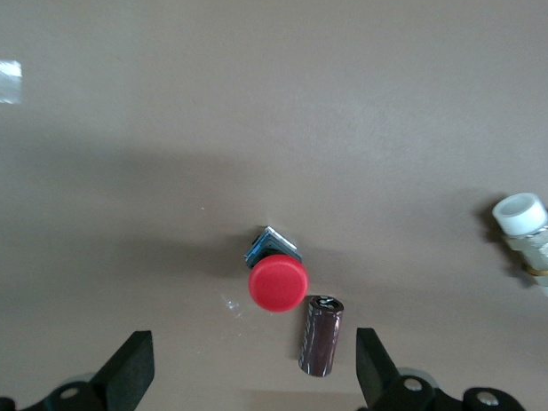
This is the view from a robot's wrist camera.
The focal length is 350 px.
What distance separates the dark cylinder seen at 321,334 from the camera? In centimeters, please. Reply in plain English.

The camera is 28.0 cm from the dark cylinder seen at 321,334.

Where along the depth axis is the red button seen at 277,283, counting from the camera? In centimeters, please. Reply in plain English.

I'd estimate 21.5 cm.

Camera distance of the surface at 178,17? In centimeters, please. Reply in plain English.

Approximately 25.0 cm.

